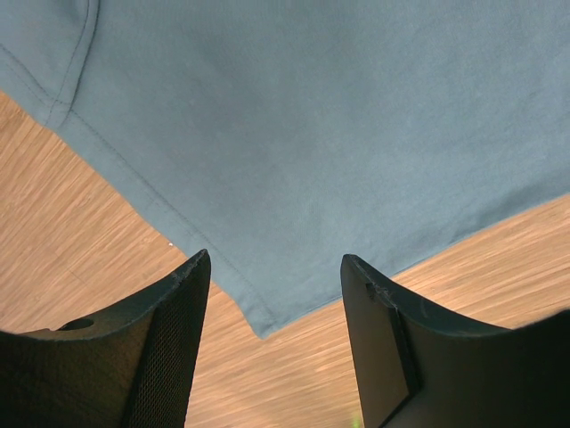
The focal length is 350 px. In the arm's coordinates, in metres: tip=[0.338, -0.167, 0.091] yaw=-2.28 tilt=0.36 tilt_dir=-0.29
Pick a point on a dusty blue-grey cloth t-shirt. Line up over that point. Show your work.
Dusty blue-grey cloth t-shirt: at (283, 135)
Spot straight below the gripper: (298, 179)
Gap right in the picture ≈ -0.009 m
Gap up in the picture ≈ 0.028 m
Picture right, in the arm's axes = (cos(yaw), sin(yaw)) = (cos(-2.28), sin(-2.28)) = (-0.651, -0.759)
Picture up, in the arm's axes = (-sin(yaw), cos(yaw)) = (0.759, -0.651)
Move = gap right * picture right + gap up * picture up = -0.009 * (-0.651, -0.759) + 0.028 * (0.759, -0.651) = (0.027, -0.011) m
New position = tip + move = (0.338, -0.167) + (0.027, -0.011) = (0.365, -0.178) m
Distance to move = sqrt(0.027^2 + (-0.011)^2) = 0.029 m
Lined up already (within 0.02 m)? 0.029 >= 0.02, so no
